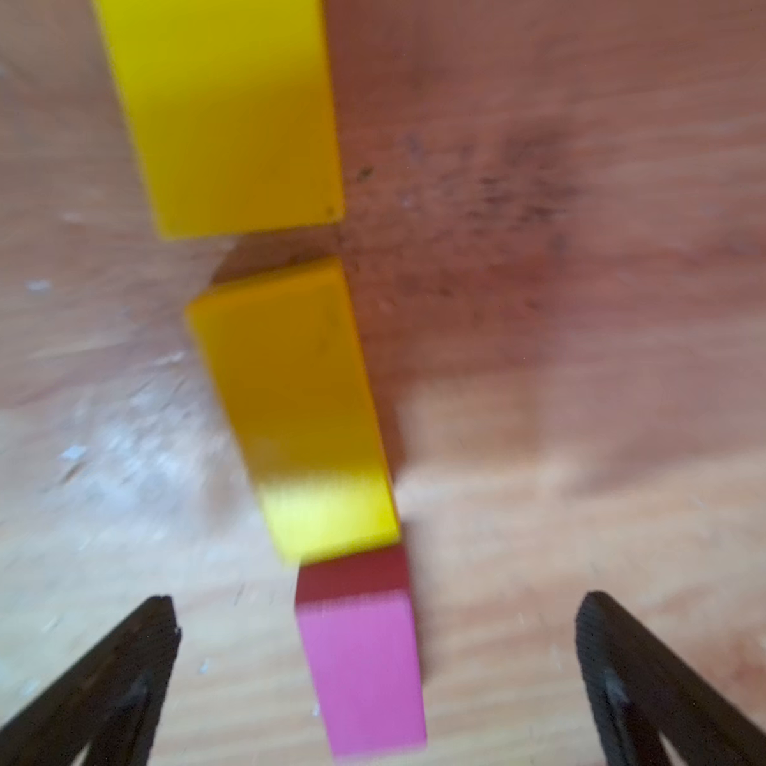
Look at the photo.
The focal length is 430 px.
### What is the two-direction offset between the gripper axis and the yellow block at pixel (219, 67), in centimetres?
The gripper should go 2.5 cm left and 9.8 cm up.

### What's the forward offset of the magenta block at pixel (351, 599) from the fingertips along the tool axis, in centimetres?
Around 0.5 cm forward.

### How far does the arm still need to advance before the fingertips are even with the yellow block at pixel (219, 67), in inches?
I'd say 0.6 in.

